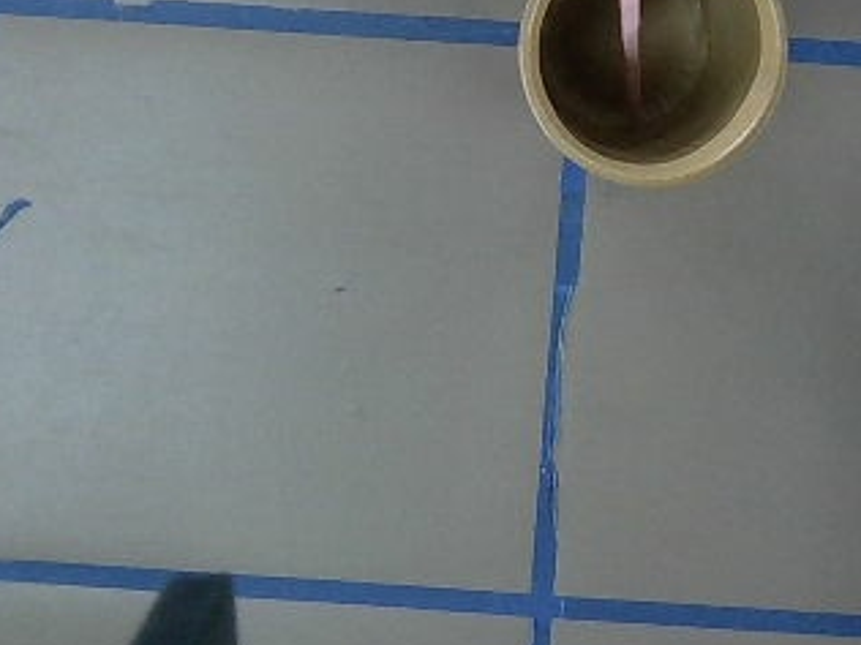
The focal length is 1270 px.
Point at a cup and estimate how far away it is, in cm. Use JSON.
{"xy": [573, 50], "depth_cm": 49.8}
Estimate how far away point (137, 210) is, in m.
0.517
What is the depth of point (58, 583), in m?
0.533
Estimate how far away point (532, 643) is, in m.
0.533
